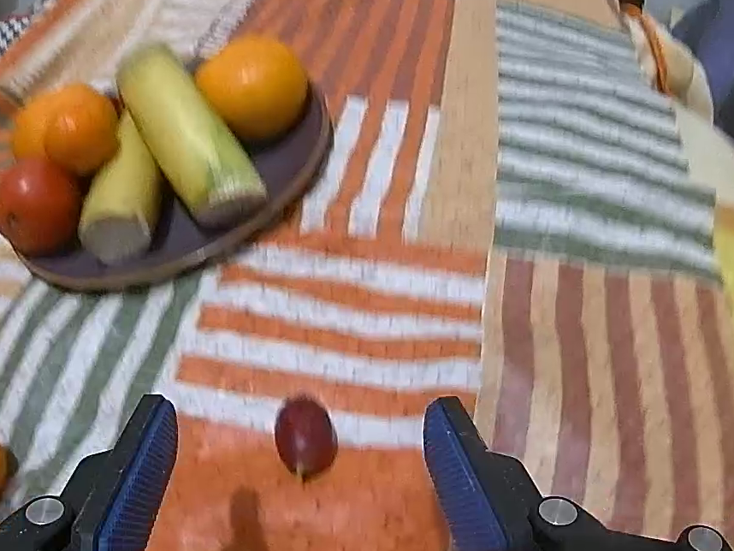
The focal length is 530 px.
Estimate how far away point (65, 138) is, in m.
0.237
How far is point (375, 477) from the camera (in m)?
0.167
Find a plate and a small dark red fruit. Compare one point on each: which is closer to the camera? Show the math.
Plate: pixel (296, 168), depth: about 25.3 cm
Small dark red fruit: pixel (306, 435), depth: about 16.9 cm
Comparison: 16.9 < 25.3
Closer to the camera: small dark red fruit
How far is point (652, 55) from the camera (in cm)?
35.6
